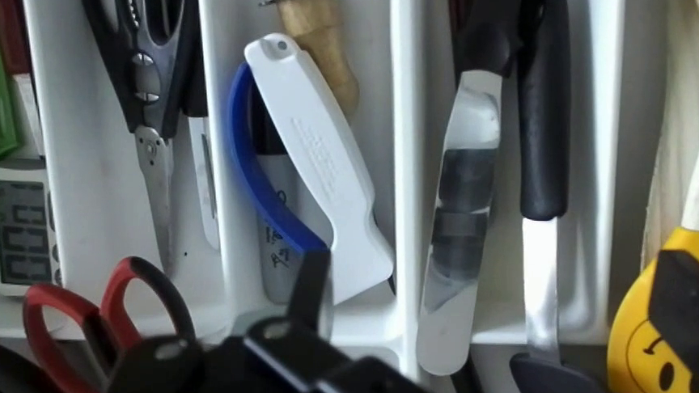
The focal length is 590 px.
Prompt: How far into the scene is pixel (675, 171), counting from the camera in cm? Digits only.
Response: 26.4

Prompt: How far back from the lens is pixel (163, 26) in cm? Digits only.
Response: 32.1

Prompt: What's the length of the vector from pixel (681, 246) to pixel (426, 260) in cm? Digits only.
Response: 12.0

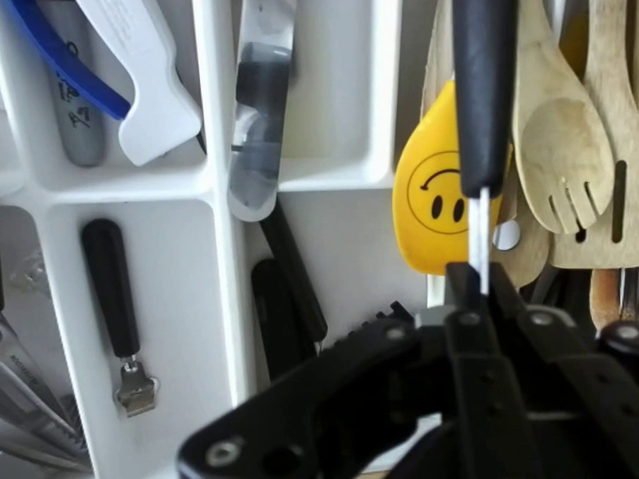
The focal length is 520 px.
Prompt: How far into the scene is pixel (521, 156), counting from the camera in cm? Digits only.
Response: 26.3

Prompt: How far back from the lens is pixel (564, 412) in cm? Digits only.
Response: 9.5

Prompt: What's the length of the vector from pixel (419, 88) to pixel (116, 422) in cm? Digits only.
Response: 31.5

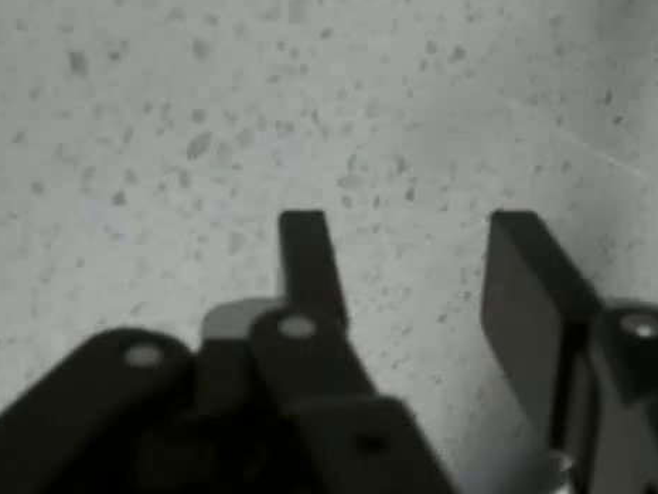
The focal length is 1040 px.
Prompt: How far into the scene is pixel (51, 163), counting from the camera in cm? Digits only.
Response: 14.9

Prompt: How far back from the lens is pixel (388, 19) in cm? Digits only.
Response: 18.9

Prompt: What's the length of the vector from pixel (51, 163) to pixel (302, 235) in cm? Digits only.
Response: 3.9

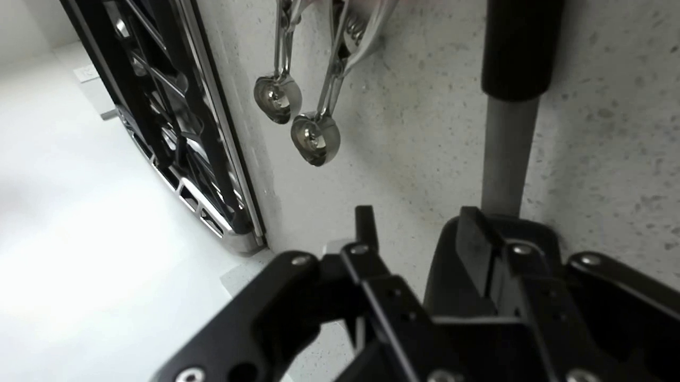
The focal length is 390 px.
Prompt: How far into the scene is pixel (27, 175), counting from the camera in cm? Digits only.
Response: 99.3

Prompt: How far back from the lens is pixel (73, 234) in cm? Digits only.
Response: 84.1

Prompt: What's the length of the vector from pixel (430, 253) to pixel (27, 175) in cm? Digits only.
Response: 111.1

